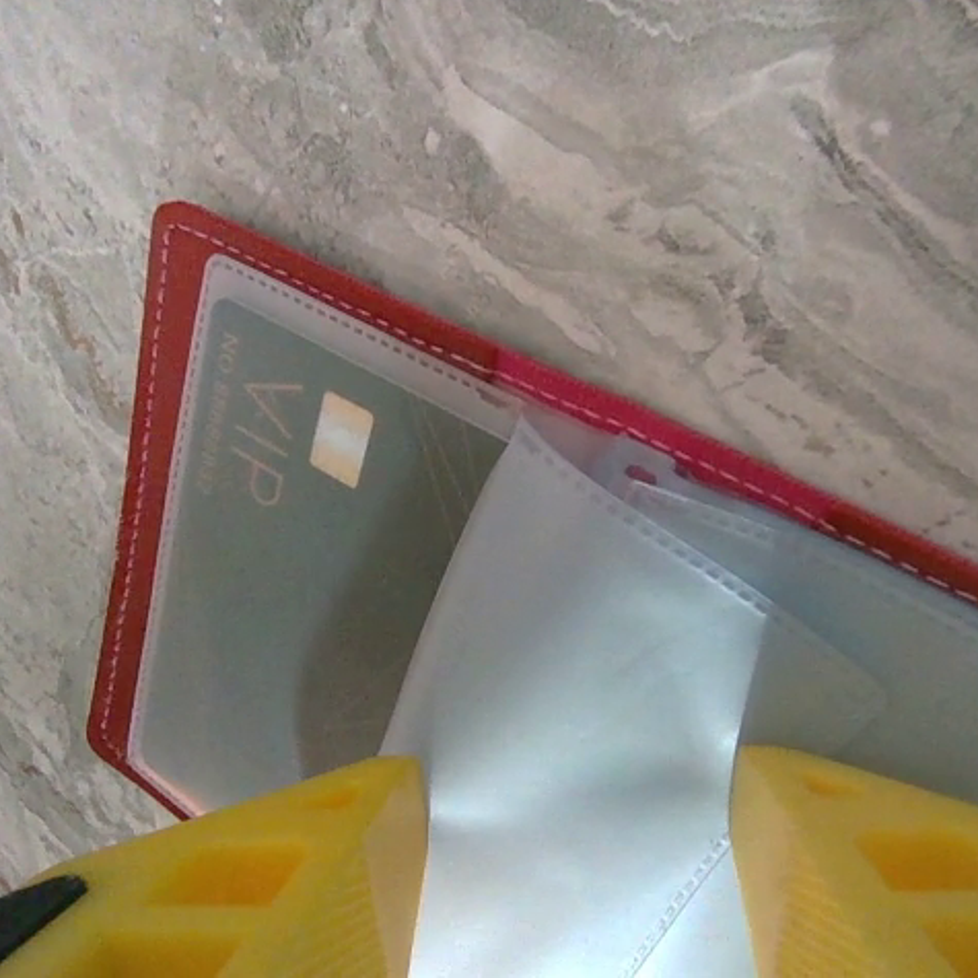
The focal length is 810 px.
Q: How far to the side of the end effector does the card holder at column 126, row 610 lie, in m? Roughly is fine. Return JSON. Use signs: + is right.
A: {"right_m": -0.08}
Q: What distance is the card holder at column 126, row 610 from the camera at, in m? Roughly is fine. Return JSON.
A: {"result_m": 0.14}
